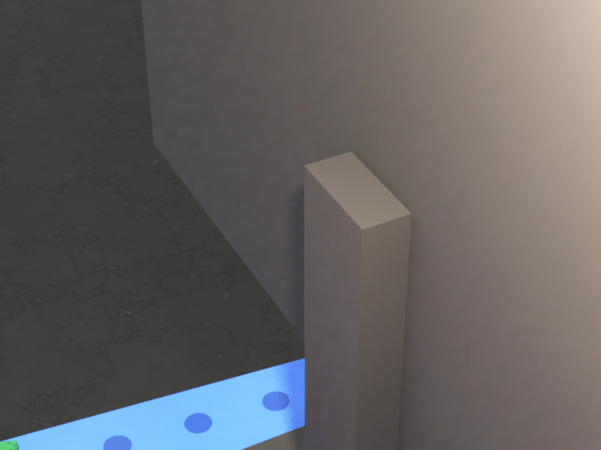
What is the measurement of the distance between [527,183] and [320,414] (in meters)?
0.241

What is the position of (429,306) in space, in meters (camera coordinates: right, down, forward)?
(0.058, 0.037, 0.584)

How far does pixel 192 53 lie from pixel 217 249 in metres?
1.299

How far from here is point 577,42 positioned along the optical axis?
42.6 cm

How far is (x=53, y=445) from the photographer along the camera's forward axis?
0.837 m

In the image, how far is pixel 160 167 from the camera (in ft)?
7.382

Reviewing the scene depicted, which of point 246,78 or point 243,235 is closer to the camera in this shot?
point 246,78

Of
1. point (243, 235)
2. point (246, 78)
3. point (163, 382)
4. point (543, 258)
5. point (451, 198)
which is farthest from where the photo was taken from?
point (163, 382)

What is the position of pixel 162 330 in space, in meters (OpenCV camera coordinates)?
(-0.204, 0.157, 1.916)

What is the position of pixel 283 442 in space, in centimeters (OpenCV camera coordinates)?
(-1.1, 14.0, 82.5)

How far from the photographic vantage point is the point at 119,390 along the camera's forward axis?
1.818 meters

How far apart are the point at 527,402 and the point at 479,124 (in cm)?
11.8

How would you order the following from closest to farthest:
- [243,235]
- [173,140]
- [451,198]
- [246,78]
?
[451,198]
[246,78]
[243,235]
[173,140]

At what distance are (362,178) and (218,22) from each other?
0.178 m

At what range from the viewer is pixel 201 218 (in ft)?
6.996

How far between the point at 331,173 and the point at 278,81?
9.4 centimetres

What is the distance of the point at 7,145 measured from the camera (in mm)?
2305

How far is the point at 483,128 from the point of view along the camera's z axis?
497 millimetres

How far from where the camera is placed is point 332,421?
66.4cm

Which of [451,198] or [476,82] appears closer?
[476,82]

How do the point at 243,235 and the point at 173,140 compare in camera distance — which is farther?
the point at 173,140

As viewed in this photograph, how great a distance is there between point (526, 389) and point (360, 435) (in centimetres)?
13.8

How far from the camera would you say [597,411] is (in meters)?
0.481
